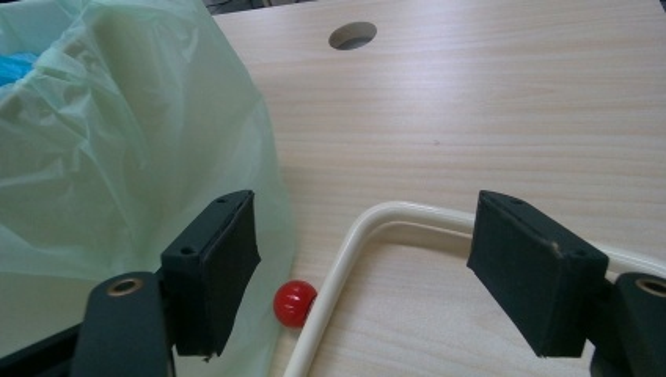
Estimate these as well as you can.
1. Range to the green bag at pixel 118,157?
13.8cm
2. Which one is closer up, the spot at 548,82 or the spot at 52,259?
The spot at 52,259
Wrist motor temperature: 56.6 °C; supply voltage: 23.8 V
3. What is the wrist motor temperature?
56.6 °C
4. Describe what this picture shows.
Two black gripper fingers are seen above a light wooden table with a cream-rimmed tray, a small red ball and a container lined with a pale green plastic bag.
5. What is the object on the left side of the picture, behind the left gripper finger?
A bin lined with a pale green plastic bag
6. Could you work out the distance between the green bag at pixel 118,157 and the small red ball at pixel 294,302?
10.6cm
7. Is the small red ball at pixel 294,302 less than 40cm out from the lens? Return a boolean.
True
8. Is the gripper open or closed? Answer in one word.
Open
